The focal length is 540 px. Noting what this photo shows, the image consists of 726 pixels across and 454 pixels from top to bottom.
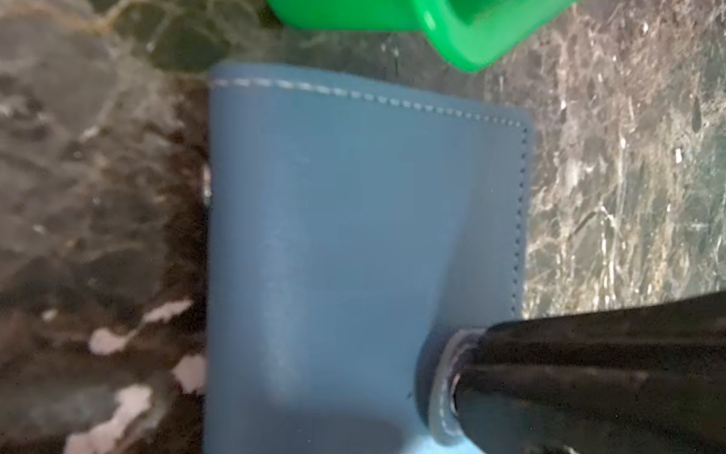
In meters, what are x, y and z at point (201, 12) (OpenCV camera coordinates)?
(-0.024, -0.030, 0.084)

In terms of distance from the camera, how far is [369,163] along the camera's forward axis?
3.41 inches

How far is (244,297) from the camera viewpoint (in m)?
0.08

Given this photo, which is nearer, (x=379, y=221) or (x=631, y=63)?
(x=379, y=221)

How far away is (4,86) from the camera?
0.225 ft

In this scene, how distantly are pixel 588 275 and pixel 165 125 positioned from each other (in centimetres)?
15.0

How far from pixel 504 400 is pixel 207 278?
51 millimetres

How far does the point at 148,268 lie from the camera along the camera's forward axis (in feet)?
0.27

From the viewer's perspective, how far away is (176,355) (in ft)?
0.28

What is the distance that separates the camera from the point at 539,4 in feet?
0.25

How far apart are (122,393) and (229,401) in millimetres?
16

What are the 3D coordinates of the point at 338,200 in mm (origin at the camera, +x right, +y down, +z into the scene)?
(-3, -4, 83)

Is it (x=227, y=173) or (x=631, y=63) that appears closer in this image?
(x=227, y=173)

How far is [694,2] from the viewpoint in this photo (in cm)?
24.1

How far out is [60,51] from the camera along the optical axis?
0.07m

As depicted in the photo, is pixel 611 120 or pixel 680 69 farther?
pixel 680 69

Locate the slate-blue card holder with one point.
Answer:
(352, 244)

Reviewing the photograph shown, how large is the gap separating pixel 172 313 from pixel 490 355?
0.05 m
